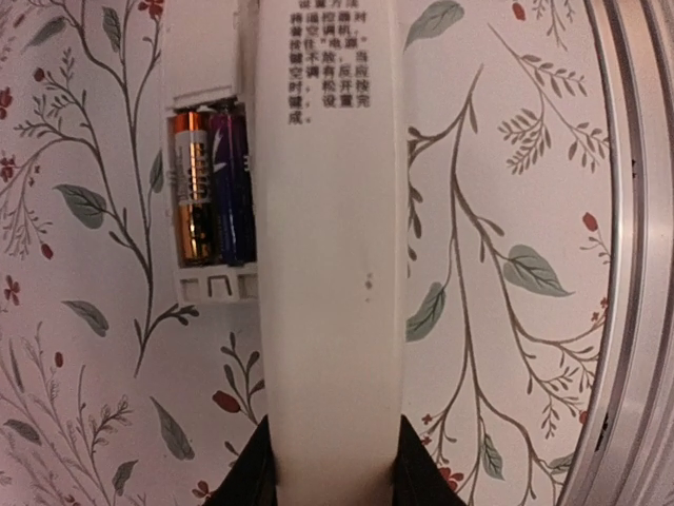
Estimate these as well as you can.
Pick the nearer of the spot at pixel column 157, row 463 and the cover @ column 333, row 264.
cover @ column 333, row 264
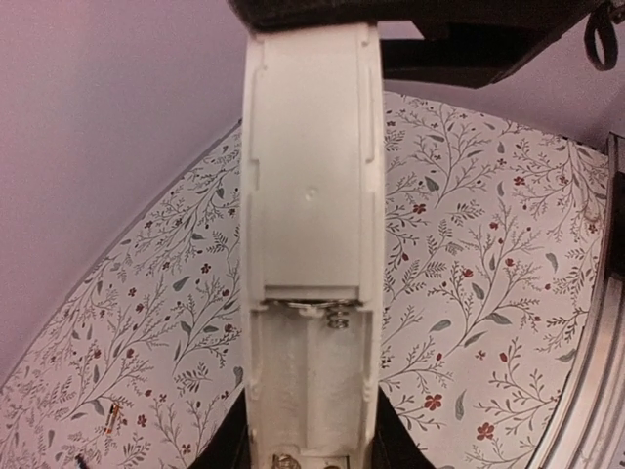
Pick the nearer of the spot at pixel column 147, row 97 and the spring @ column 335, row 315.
spring @ column 335, row 315
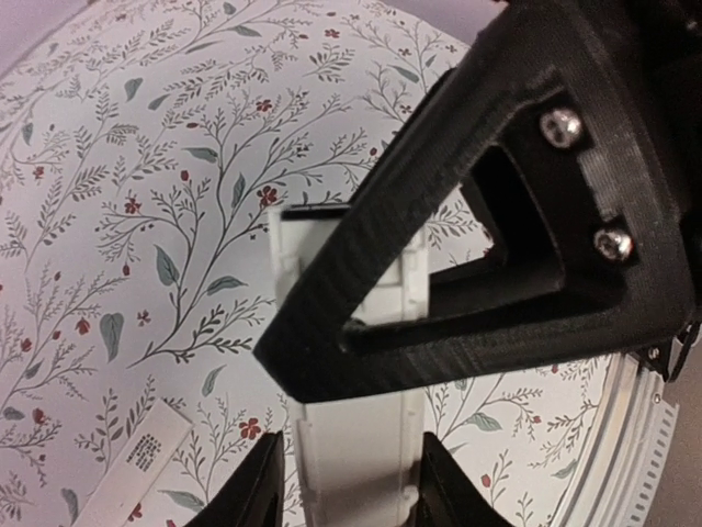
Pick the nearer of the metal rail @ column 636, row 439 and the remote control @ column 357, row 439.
remote control
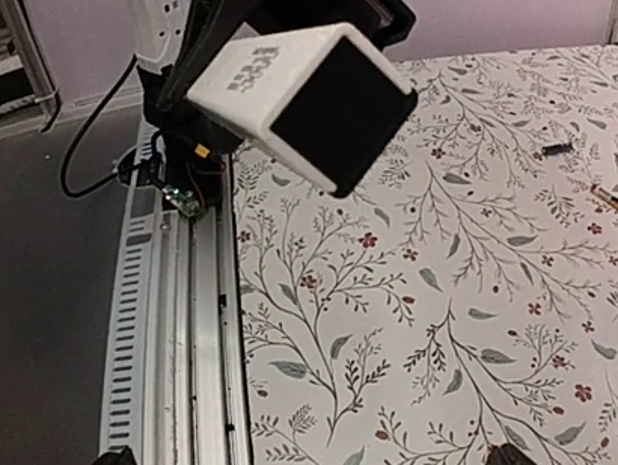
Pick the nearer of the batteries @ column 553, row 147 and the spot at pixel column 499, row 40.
batteries @ column 553, row 147
